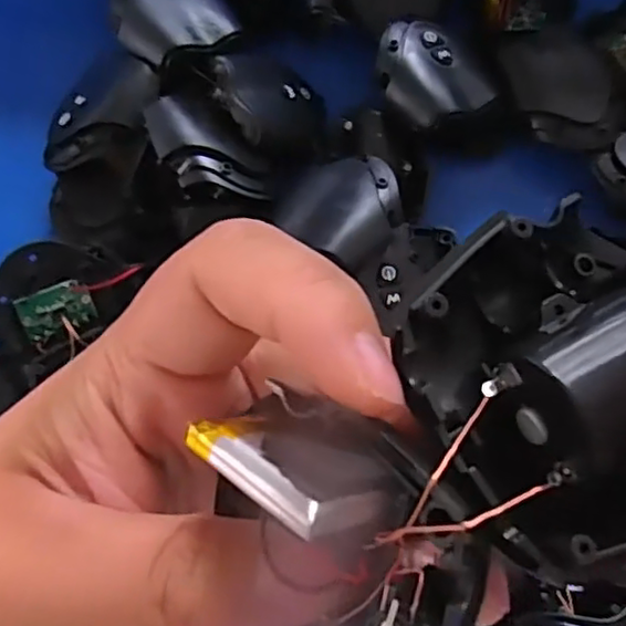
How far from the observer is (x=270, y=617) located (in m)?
0.114

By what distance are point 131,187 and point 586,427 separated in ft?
0.803

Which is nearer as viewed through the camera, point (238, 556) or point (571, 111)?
point (238, 556)

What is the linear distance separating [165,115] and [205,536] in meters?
0.219

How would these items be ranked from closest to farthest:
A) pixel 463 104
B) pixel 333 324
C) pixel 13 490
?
pixel 333 324, pixel 13 490, pixel 463 104

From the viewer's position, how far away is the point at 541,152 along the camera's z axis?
0.314 metres

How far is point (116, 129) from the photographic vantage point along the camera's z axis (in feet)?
1.001

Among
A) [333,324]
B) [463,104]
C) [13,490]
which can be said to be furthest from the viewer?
[463,104]

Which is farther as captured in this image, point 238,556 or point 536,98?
point 536,98

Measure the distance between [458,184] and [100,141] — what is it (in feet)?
0.514

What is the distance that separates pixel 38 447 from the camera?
0.139 meters

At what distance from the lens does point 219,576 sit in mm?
115

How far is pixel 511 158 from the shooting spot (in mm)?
317

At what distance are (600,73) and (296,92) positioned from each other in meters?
0.138

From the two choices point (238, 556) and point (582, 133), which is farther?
point (582, 133)

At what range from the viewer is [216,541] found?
11.8 centimetres

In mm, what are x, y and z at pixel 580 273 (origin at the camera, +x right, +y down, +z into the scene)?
(49, -7, 125)

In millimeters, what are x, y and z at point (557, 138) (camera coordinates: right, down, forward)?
(110, -79, 309)

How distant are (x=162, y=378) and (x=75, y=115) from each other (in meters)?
0.216

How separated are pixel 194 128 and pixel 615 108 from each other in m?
0.186

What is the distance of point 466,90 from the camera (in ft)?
0.990

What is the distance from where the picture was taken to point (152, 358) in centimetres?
13.0

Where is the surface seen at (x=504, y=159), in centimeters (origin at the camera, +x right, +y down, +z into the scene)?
(8.8, -7.0, 31.7)
